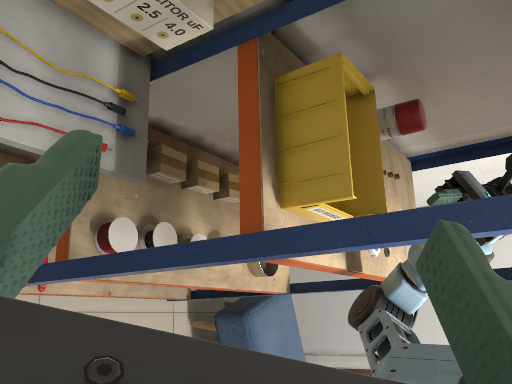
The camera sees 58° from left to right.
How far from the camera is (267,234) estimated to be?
664 mm

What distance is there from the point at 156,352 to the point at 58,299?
63.17 inches

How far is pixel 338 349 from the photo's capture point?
221.0 cm

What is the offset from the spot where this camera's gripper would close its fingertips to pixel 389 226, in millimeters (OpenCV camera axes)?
(160, 39, 414)

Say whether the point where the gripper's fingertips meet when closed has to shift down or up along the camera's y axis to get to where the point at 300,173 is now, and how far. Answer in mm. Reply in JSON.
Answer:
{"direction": "up", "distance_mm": 32}

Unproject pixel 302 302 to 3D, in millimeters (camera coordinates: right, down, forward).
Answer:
(239, 568, 2367)

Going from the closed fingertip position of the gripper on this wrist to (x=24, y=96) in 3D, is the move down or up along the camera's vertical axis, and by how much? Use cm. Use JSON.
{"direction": "up", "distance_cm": 13.7}

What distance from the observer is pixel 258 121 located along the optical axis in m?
0.721

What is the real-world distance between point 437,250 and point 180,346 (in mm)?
108

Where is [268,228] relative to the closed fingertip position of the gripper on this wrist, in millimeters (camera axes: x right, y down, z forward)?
(15, 50, 533)

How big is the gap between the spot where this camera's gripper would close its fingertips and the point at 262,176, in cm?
54.5

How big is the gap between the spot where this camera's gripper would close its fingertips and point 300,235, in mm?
487

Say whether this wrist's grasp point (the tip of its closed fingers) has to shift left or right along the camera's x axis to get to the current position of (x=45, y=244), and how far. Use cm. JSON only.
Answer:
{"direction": "left", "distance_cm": 5.7}

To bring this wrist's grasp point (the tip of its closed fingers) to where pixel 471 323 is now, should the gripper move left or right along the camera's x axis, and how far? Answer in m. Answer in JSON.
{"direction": "right", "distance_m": 0.053}

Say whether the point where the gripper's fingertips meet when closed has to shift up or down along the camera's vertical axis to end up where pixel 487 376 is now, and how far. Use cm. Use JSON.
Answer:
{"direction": "down", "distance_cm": 4.0}

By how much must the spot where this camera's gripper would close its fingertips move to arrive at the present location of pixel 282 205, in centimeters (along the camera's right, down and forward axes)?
(3.7, 1.7, 56.5)

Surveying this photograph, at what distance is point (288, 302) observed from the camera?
201.7 centimetres

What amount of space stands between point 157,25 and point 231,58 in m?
0.234

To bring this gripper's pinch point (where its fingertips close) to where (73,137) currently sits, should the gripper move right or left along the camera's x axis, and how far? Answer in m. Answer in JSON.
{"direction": "left", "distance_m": 0.058}

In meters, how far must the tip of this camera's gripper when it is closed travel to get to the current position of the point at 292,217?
0.605
